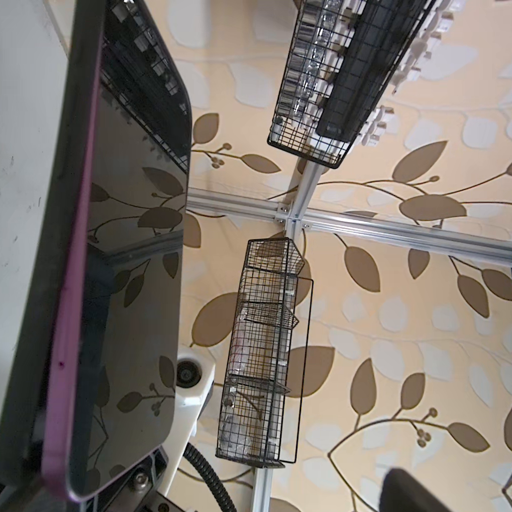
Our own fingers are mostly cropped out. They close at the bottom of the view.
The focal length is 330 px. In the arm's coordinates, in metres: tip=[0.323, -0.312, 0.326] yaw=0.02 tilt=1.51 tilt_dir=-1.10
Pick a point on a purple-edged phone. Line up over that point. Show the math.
Purple-edged phone: pixel (129, 310)
Going straight down, the gripper lands at: (89, 471)
Offset right in the image ≈ 0.042 m
Offset up in the image ≈ -0.020 m (measured in the arm's xy plane; from this camera angle, the point appears above the landing spot)
Image right, in the arm's axes = (cos(yaw), sin(yaw)) = (cos(0.02), sin(0.02)) = (1.000, 0.020)
Image up, in the arm's axes = (-sin(yaw), cos(yaw)) = (-0.020, 1.000)
Move = offset right × image right + offset up × image up = 0.042 × (1.000, 0.020) + (-0.020) × (-0.020, 1.000) = (0.042, -0.019) m
Goal = tip + move = (0.323, -0.312) + (0.042, -0.019) = (0.365, -0.331) m
Distance to move = √(0.042² + (-0.019)²) = 0.046 m
Lined up already (within 0.02 m)? 0.046 ≥ 0.02, so no
